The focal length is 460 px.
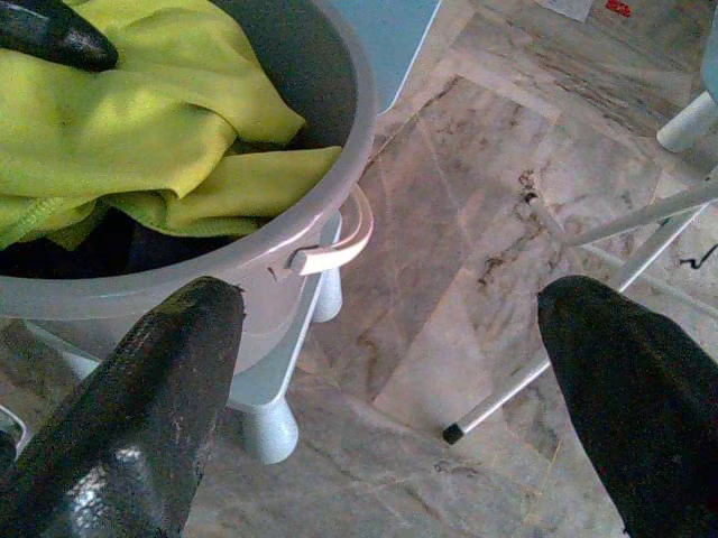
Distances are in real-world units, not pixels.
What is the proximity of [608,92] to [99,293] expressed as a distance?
151.1 centimetres

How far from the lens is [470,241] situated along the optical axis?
3.234 ft

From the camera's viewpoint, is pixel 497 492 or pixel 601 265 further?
pixel 601 265

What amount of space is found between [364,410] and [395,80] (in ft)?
1.811

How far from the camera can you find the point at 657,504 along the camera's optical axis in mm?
65

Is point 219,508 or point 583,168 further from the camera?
point 583,168

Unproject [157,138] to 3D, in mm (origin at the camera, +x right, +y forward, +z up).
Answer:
(-110, 238, 67)

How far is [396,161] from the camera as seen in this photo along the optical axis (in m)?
1.069

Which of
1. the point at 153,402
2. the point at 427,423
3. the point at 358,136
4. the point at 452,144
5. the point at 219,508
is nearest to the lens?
the point at 153,402

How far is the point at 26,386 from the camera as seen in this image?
0.719 meters

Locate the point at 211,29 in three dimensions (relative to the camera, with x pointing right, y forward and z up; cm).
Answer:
(-10.0, 29.4, 15.5)

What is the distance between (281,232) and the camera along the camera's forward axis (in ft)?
0.766

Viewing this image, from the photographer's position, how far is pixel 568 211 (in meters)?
1.071

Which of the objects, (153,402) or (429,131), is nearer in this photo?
(153,402)

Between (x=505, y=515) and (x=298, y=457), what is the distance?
1.148 feet

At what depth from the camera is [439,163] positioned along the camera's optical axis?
3.561ft

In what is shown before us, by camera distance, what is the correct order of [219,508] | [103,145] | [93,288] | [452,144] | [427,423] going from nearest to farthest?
[93,288]
[103,145]
[219,508]
[427,423]
[452,144]

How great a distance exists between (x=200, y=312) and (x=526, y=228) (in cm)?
103.4

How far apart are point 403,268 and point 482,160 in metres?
0.385

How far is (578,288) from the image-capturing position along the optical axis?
3.53 inches

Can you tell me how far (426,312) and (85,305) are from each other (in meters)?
0.741

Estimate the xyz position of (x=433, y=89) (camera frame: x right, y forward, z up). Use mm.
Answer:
(190, 1217, 475)

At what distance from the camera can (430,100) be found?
3.911 feet
